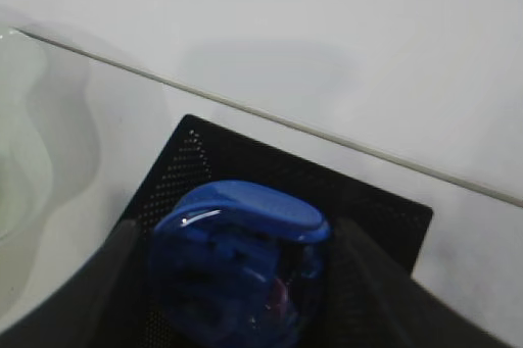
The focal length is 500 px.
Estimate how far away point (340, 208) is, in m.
0.132
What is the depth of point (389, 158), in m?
0.246
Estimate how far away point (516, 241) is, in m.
0.219
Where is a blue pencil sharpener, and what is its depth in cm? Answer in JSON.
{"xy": [237, 259], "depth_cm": 10.9}
